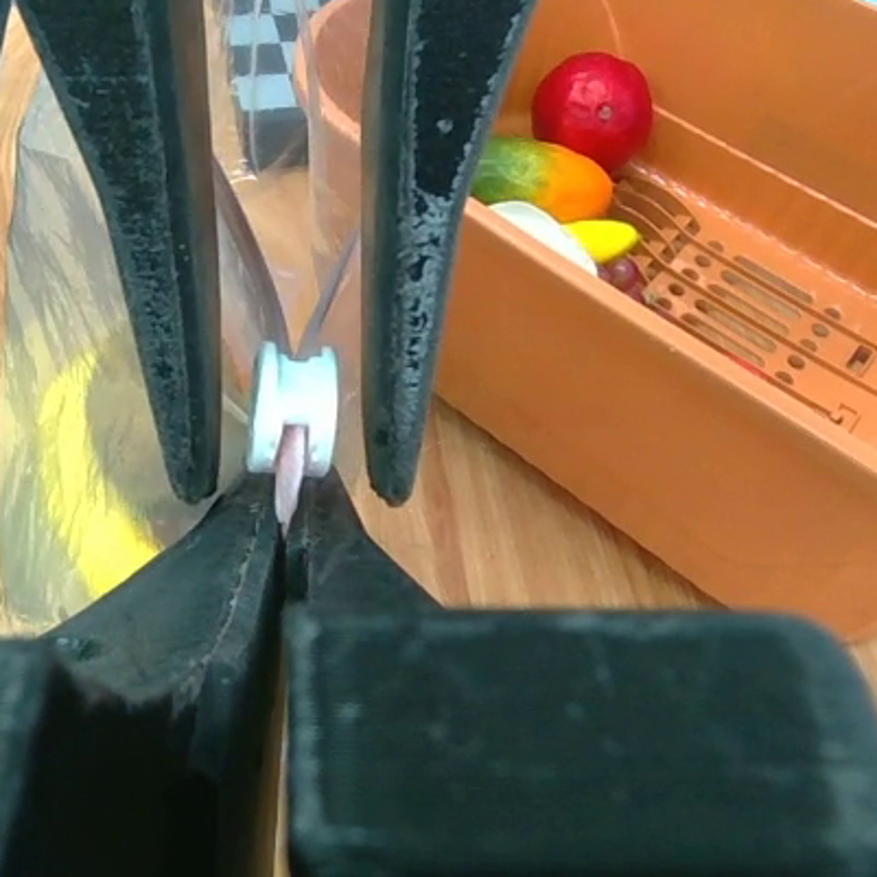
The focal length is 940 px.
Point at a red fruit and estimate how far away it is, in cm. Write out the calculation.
Pixel: (595, 112)
Edges: (542, 81), (649, 131)
Apparent size = √((649 − 542)² + (131 − 81)²) = 118 px
Real size ≈ 6.9 cm
Depth = focal length × real size / apparent size = 940 × 6.9 / 118 = 55.0 cm
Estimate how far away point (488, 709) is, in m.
0.032
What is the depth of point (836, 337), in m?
0.534
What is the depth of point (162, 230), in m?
0.096
